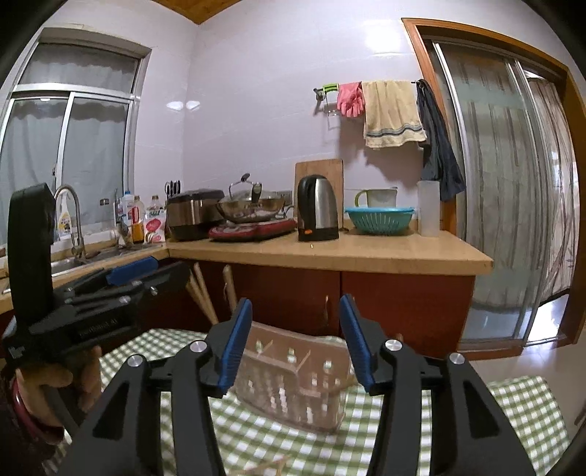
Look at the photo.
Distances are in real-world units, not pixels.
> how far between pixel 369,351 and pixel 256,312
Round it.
About 69cm
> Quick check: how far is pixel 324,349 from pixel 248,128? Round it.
About 133cm
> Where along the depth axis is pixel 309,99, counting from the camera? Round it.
About 105cm
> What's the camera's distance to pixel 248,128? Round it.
About 123cm
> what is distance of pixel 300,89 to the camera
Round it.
About 105cm
